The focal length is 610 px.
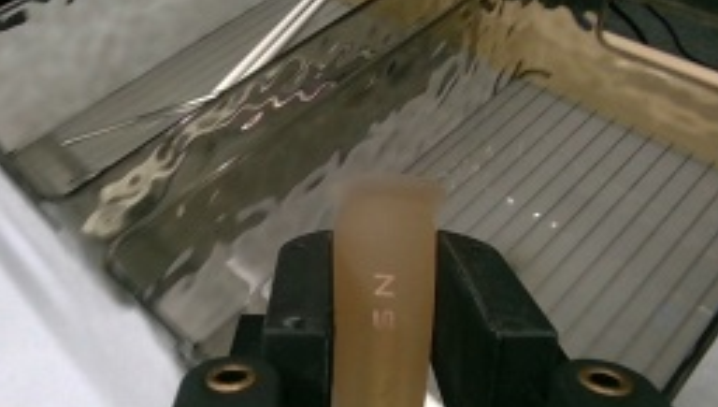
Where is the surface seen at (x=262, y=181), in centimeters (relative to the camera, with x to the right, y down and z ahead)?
(-3.8, -0.8, 23.5)

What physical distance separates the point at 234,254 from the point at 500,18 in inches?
6.88

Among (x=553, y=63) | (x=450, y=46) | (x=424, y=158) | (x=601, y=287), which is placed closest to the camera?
(x=601, y=287)

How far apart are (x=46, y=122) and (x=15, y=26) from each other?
2.30 inches

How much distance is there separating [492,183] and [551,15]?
97 millimetres

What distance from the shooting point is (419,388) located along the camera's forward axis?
85 millimetres

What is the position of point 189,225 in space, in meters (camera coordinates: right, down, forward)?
(-0.061, 0.008, 0.215)

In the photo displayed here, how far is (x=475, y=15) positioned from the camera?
0.948ft

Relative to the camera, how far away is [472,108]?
33.5cm

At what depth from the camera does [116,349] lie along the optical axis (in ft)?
0.839

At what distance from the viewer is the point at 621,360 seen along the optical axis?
23.6 cm

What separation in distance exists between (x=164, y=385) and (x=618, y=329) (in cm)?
18.4

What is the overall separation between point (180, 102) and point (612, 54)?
0.239 meters

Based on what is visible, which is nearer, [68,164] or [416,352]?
[416,352]

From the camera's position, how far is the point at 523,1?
0.315 m

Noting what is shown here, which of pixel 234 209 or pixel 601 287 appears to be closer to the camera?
pixel 234 209

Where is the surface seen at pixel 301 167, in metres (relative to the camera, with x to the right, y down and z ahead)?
(-0.024, -0.015, 0.249)

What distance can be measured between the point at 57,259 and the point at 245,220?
119mm

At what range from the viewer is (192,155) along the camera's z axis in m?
0.246

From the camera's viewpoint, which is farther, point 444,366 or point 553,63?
point 553,63

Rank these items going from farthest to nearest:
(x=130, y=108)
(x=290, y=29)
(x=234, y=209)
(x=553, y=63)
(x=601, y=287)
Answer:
1. (x=290, y=29)
2. (x=130, y=108)
3. (x=553, y=63)
4. (x=601, y=287)
5. (x=234, y=209)

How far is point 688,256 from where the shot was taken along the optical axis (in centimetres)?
26.6

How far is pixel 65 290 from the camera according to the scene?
279 millimetres
